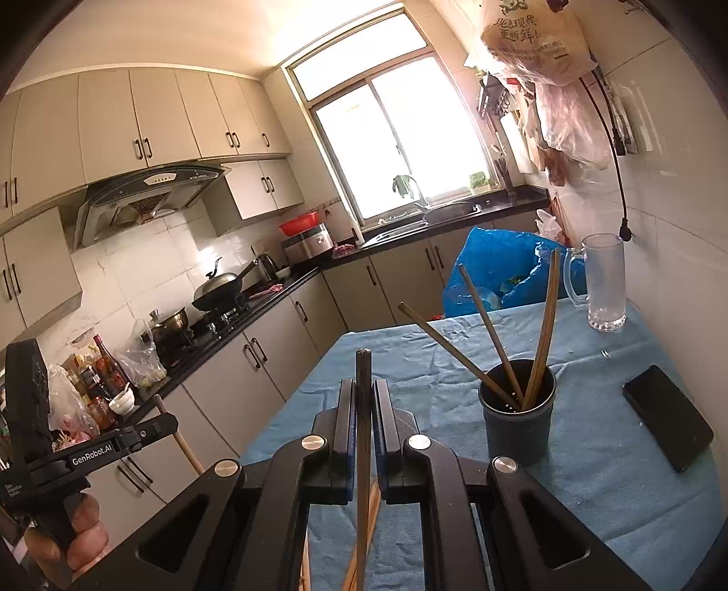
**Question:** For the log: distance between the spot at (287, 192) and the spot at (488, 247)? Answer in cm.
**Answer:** 177.0 centimeters

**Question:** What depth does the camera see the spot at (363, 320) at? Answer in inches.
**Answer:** 73.3 inches

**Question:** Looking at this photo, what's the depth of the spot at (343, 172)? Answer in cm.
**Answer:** 207.9 centimeters

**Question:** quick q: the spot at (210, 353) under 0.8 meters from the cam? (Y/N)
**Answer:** N

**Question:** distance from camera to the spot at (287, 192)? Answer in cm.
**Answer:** 202.0 centimeters

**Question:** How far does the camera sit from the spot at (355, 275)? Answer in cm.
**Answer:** 172.4 centimeters

